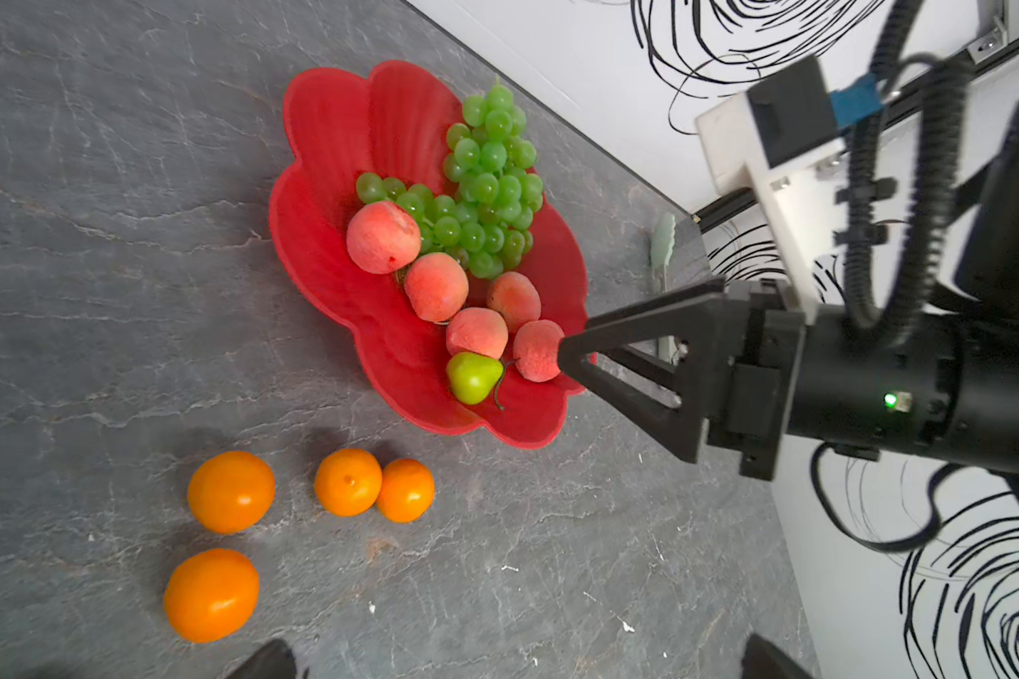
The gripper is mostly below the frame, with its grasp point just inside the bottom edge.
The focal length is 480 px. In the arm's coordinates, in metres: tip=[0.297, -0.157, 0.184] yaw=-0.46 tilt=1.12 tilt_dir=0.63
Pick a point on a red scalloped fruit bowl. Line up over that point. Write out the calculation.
Red scalloped fruit bowl: at (352, 122)
Where the gripper would land: (243, 645)
Error right in the picture ≈ -0.011 m (measured in the arm's xy plane; from this camera angle, the point appears right of the landing spot)
Error up in the picture ≈ 0.275 m
Picture right, in the arm's axes = (cos(yaw), sin(yaw)) = (cos(-0.46), sin(-0.46)) = (0.896, -0.444)
Picture up, in the arm's axes = (-sin(yaw), cos(yaw)) = (0.444, 0.896)
Move = error right × picture right + error up × picture up = -0.011 × (0.896, -0.444) + 0.275 × (0.444, 0.896) = (0.112, 0.251) m
Goal = tip + move = (0.297, -0.157) + (0.112, 0.251) = (0.409, 0.094) m
Length of the move = √(0.112² + 0.251²) = 0.275 m
Lined up before the move (within 0.02 m)? 0.275 ≥ 0.02, so no
